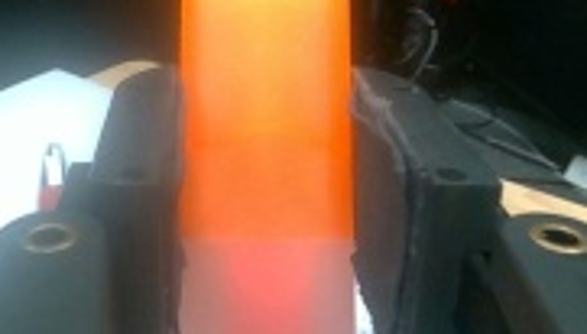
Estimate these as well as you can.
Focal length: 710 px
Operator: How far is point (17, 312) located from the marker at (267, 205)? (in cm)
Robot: 4.4
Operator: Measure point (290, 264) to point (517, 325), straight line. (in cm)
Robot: 3.5
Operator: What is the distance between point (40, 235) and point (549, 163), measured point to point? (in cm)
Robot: 188.8
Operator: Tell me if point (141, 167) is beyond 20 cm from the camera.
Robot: No
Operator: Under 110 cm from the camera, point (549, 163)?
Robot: No
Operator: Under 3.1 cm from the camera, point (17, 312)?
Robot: No
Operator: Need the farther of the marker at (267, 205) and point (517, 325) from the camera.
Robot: marker at (267, 205)
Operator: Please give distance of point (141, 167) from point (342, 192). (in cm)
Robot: 3.3
